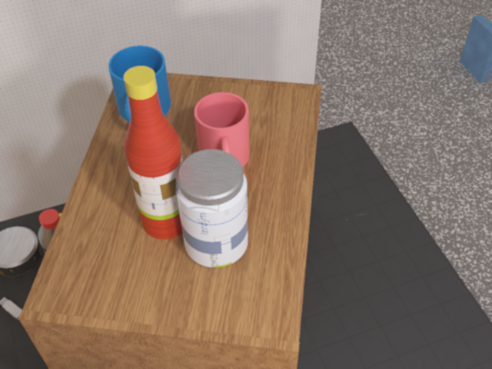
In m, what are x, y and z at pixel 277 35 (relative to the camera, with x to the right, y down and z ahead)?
(0.067, -0.314, 1.331)

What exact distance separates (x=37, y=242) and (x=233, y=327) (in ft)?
1.715

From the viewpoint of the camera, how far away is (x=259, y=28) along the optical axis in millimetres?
1298

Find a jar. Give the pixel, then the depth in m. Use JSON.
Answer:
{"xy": [213, 207], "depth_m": 0.653}

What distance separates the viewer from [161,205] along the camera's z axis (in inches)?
28.18

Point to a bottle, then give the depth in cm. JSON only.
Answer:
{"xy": [152, 156], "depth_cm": 65.7}

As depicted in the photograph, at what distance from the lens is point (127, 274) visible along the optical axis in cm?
73.5

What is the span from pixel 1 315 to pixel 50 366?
0.906ft

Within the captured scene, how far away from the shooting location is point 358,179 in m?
1.201

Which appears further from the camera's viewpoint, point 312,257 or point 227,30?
point 227,30

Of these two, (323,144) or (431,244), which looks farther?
(323,144)

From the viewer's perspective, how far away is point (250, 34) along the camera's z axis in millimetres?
1302

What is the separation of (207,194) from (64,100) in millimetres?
713

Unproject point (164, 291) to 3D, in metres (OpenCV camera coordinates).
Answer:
(-0.093, 0.122, 0.720)

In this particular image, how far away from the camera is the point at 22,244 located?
42.24 inches

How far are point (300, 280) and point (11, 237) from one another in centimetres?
58.6

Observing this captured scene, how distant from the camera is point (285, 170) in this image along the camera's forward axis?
0.836m

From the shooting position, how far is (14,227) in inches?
43.23

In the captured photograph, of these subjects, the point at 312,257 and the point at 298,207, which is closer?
the point at 298,207
